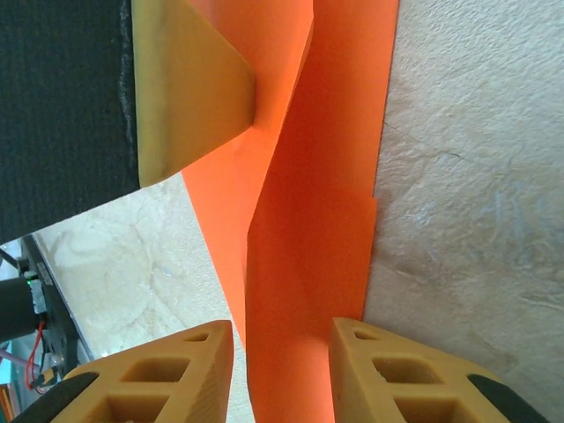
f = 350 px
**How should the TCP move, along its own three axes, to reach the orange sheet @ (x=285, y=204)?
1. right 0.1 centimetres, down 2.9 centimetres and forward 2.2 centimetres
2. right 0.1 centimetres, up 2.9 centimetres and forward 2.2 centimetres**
2. right 0.1 centimetres, up 2.9 centimetres and forward 2.2 centimetres

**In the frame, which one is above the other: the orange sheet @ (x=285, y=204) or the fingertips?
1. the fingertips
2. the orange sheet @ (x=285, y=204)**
2. the orange sheet @ (x=285, y=204)

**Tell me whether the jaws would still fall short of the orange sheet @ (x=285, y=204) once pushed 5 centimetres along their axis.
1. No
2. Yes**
1. No

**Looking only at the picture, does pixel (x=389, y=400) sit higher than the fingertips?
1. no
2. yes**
1. no

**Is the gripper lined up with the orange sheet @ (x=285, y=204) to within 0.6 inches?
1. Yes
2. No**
2. No

